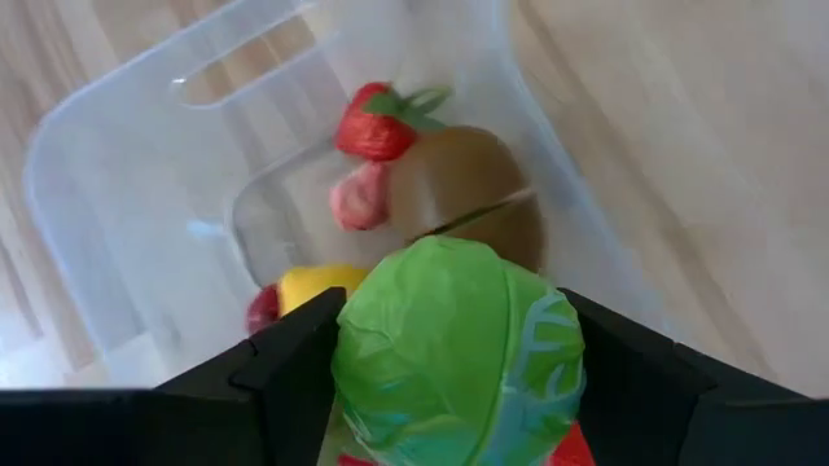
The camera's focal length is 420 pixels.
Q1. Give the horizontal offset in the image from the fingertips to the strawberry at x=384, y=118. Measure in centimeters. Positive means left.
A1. 2.3

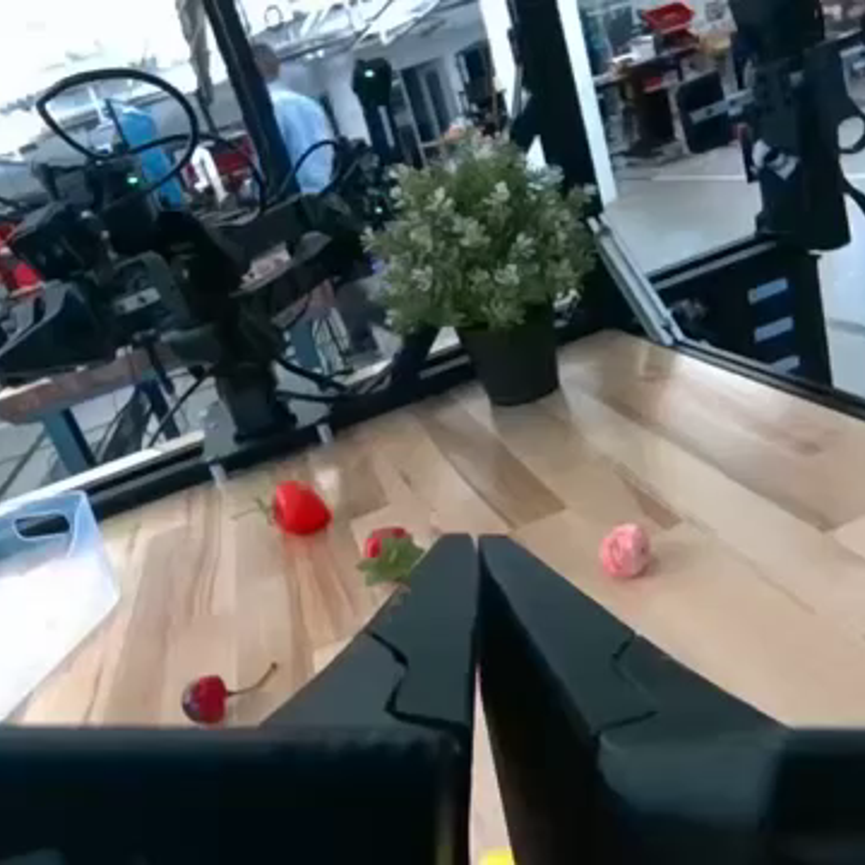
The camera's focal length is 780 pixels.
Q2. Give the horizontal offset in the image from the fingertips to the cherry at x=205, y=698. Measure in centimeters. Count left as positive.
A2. 11.9

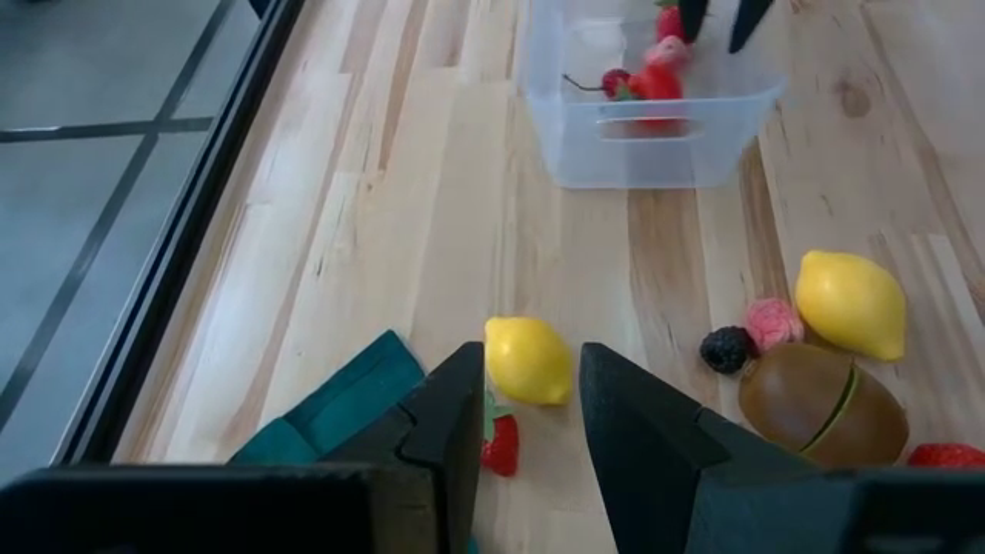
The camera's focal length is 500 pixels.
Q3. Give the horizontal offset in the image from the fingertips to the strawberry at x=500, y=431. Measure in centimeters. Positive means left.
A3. 0.8

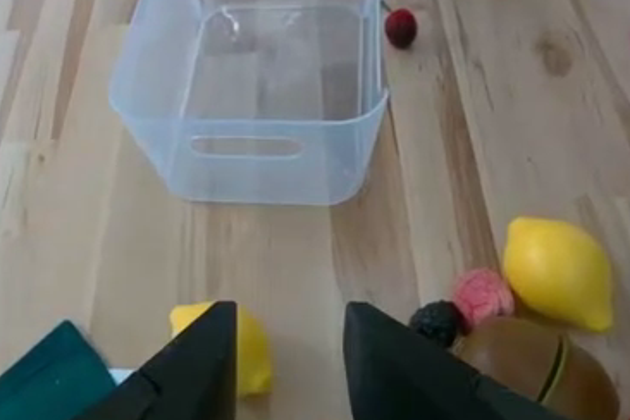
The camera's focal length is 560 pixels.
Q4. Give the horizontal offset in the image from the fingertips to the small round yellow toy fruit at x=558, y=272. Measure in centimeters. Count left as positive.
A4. -13.3

